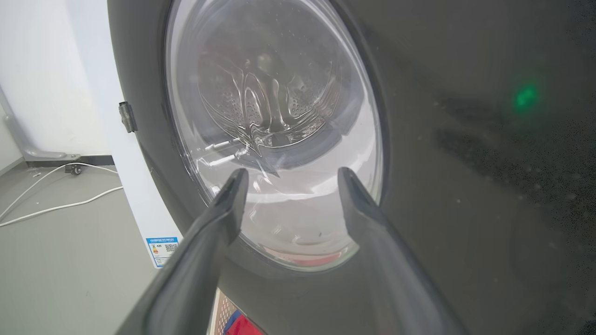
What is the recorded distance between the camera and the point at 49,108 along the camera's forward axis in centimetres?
85.1

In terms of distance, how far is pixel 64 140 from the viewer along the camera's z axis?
923 millimetres

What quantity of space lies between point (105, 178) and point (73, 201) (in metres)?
0.150

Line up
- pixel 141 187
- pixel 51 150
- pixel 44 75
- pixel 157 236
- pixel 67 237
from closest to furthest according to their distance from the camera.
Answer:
pixel 141 187, pixel 157 236, pixel 67 237, pixel 44 75, pixel 51 150

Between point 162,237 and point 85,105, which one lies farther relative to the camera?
point 85,105

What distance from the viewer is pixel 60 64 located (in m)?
0.784

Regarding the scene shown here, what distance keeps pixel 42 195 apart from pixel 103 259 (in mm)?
493

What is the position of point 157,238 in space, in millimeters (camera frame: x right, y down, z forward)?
(-324, 183, 529)

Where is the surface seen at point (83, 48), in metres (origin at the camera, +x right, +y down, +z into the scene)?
(-0.314, -0.166, 0.323)

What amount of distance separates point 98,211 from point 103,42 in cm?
71.0

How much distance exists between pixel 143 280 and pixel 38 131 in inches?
32.92

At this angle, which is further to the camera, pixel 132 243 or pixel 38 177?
pixel 38 177

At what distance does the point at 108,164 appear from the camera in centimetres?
101.9

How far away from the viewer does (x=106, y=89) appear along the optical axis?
1.161ft

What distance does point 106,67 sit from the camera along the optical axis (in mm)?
339

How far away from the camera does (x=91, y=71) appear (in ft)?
1.114

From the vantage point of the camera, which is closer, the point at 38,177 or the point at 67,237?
the point at 67,237

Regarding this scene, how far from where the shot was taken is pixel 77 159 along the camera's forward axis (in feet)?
3.114

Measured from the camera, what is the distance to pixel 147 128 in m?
0.329

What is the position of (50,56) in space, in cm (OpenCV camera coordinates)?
(-87.2, -37.1, 76.5)

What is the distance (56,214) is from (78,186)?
0.532 feet

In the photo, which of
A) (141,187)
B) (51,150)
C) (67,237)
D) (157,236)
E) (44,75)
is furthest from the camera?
(51,150)

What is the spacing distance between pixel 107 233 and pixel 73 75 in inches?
23.72
